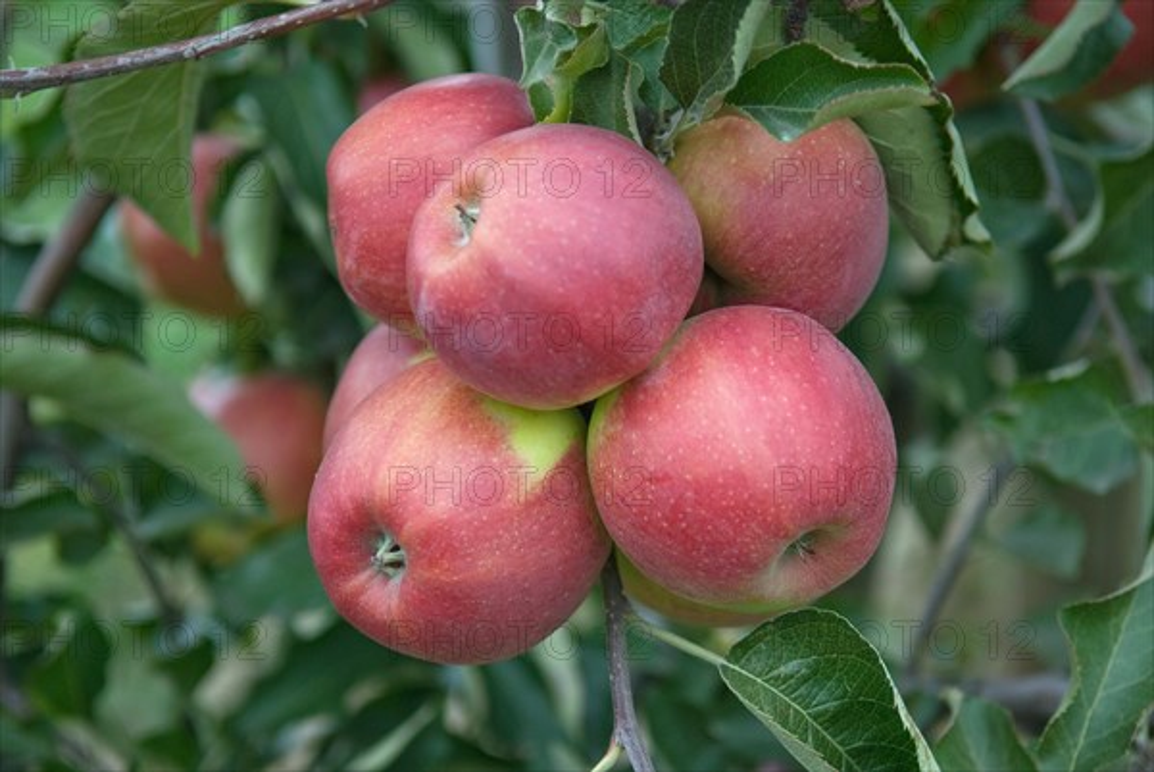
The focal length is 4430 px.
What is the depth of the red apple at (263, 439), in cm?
158.7
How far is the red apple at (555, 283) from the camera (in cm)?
106.0
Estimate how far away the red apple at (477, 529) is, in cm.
108.4
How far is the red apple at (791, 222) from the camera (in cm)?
109.5
